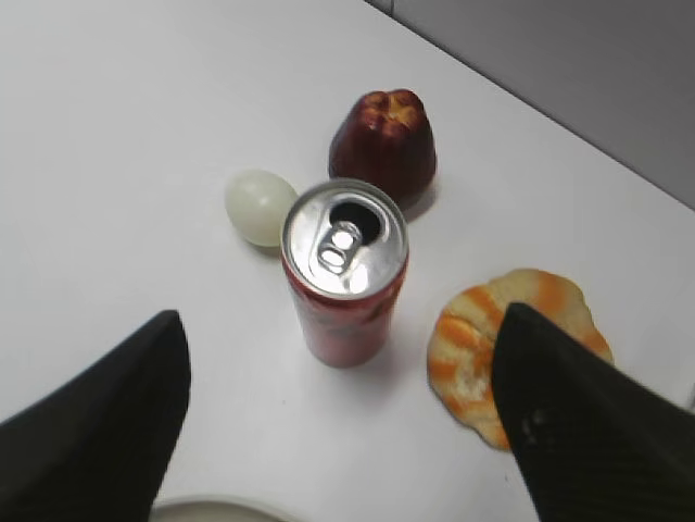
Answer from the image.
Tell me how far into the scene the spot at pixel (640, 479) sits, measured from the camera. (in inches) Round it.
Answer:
3 in
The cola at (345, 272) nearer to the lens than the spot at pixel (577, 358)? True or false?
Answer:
false
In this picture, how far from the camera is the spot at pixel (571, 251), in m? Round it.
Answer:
0.37 m
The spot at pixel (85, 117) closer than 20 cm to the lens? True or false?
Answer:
false
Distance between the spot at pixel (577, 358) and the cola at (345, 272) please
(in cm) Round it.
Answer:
13 cm
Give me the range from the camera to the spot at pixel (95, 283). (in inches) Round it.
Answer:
15 in
